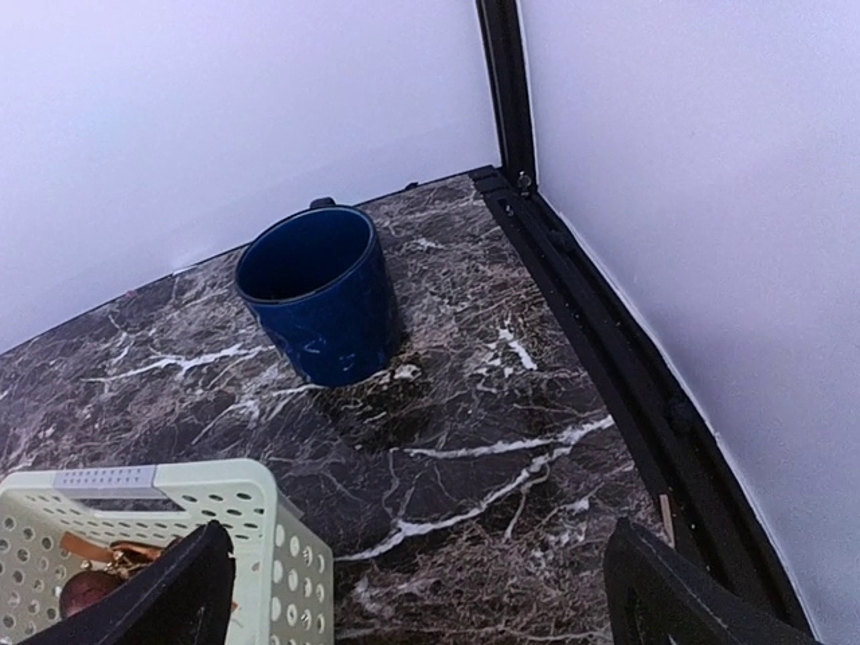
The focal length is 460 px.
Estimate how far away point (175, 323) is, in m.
0.387
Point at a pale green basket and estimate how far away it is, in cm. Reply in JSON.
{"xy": [285, 583], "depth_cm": 14.7}
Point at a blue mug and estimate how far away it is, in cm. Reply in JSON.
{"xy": [315, 268], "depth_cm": 31.0}
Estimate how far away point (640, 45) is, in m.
0.209
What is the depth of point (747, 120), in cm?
15.4
